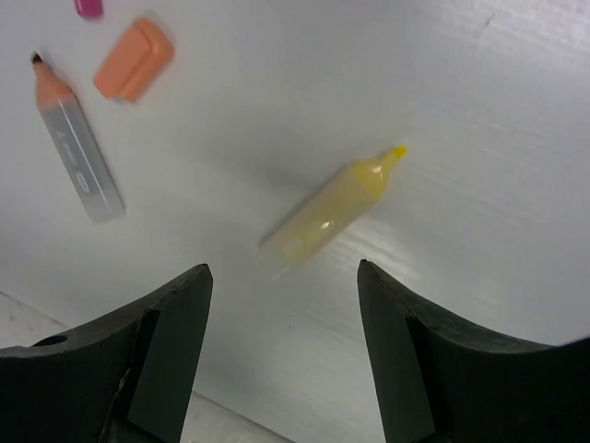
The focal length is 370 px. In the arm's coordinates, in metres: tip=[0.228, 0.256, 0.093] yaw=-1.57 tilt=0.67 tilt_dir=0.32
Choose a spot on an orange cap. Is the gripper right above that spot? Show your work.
Orange cap: at (144, 50)
Going straight down, the gripper lands at: (311, 236)
Offset right in the image ≈ -0.085 m
Offset up in the image ≈ 0.098 m
Image right, in the arm's axes = (cos(yaw), sin(yaw)) = (cos(-1.57), sin(-1.57)) = (0.001, -1.000)
Image up, in the arm's axes = (-sin(yaw), cos(yaw)) = (1.000, 0.001)
Move = offset right × image right + offset up × image up = -0.085 × (0.001, -1.000) + 0.098 × (1.000, 0.001) = (0.098, 0.085) m
Target = tip + move = (0.228, 0.256) + (0.098, 0.085) = (0.326, 0.341) m
Distance to move = √(0.098² + 0.085²) = 0.130 m
Lined up (within 0.02 m)? 0.130 ≥ 0.02, so no
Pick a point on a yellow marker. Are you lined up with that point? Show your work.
Yellow marker: at (359, 185)
Going straight down, the gripper lands at: (311, 236)
Offset right in the image ≈ 0.026 m
Offset up in the image ≈ 0.029 m
Image right, in the arm's axes = (cos(yaw), sin(yaw)) = (cos(-1.57), sin(-1.57)) = (0.001, -1.000)
Image up, in the arm's axes = (-sin(yaw), cos(yaw)) = (1.000, 0.001)
Move = offset right × image right + offset up × image up = 0.026 × (0.001, -1.000) + 0.029 × (1.000, 0.001) = (0.029, -0.026) m
Target = tip + move = (0.228, 0.256) + (0.029, -0.026) = (0.257, 0.230) m
Distance to move = √(0.029² + (-0.026)²) = 0.039 m
Lined up (within 0.02 m)? 0.039 ≥ 0.02, so no
